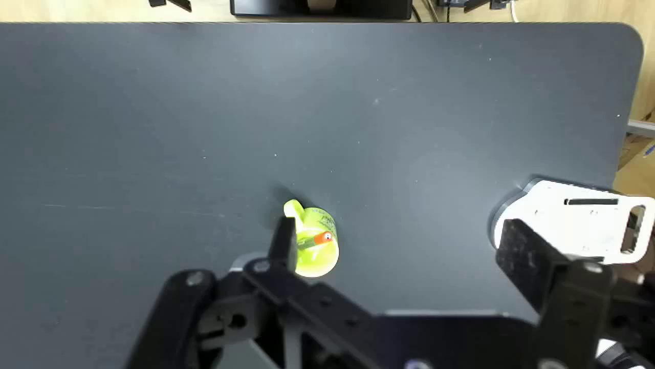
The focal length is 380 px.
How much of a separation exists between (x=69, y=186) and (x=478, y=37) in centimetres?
73.0

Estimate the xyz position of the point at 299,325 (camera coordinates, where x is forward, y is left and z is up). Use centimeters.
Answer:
(9.1, 0.7, -3.4)

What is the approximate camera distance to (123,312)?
28.71 inches

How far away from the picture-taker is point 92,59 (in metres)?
0.593

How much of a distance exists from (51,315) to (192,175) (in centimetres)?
41.1

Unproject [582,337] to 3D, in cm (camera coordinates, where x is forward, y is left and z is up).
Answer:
(8.0, -5.4, -3.2)

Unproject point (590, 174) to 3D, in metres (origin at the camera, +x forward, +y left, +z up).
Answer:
(0.671, -0.466, 0.021)

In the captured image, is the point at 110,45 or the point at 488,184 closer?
the point at 110,45

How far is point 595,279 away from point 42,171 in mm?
782

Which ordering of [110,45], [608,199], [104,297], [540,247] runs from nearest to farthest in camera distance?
1. [540,247]
2. [110,45]
3. [608,199]
4. [104,297]

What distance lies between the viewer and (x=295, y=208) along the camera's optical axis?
631mm

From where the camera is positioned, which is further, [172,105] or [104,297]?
[104,297]

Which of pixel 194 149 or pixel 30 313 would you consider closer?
pixel 194 149

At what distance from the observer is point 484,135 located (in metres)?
0.645

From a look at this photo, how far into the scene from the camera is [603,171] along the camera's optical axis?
0.671 metres

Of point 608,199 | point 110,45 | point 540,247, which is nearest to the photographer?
point 540,247

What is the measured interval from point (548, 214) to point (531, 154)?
113 mm

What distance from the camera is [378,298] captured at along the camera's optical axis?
0.735 meters

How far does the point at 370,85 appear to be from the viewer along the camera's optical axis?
0.616 meters

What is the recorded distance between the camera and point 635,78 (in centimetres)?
62.2

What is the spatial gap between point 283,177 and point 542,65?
1.538 ft

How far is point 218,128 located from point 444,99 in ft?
1.247

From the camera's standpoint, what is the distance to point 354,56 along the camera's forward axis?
0.602 metres
